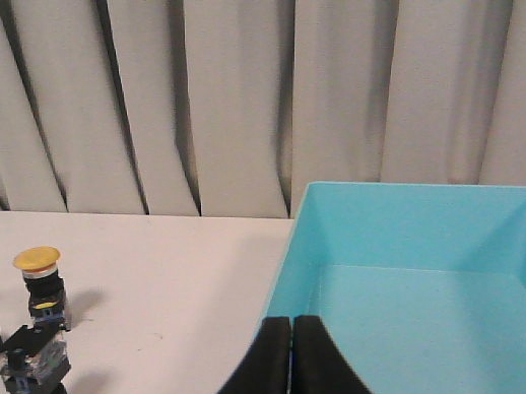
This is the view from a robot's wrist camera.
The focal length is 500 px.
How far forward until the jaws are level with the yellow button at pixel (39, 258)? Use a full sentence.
Moving straight along its axis, the tool tip reaches the level of the yellow button at pixel (39, 258) after 12.2 in.

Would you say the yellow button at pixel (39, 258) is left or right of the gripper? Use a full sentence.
With the gripper as reference, the yellow button at pixel (39, 258) sits to the left.

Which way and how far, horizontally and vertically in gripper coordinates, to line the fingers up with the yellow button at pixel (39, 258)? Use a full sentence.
The alignment correction needed for the yellow button at pixel (39, 258) in the gripper frame is 8.8 in to the left and 4.1 in down.

